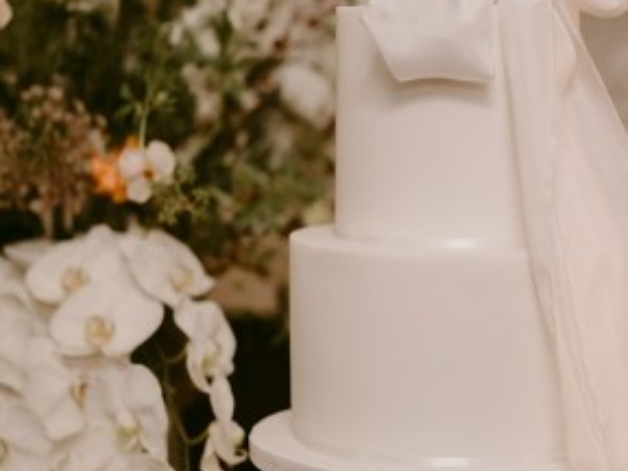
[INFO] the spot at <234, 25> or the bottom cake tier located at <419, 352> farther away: the spot at <234, 25>
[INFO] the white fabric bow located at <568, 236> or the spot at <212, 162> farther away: the spot at <212, 162>
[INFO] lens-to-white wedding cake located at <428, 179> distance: 1.68 m
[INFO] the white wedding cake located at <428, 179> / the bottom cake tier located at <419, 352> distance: 0.14 m
